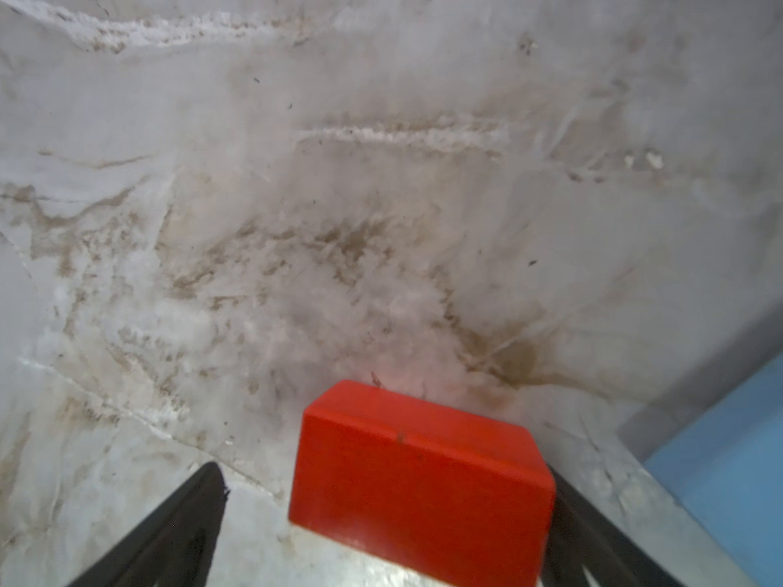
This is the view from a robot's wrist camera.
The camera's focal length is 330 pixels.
### Report the horizontal and vertical correction that brings the gripper in line with the pale blue block located at [766, 446]. I need it in centimetres.
right: 8.7; up: 2.6

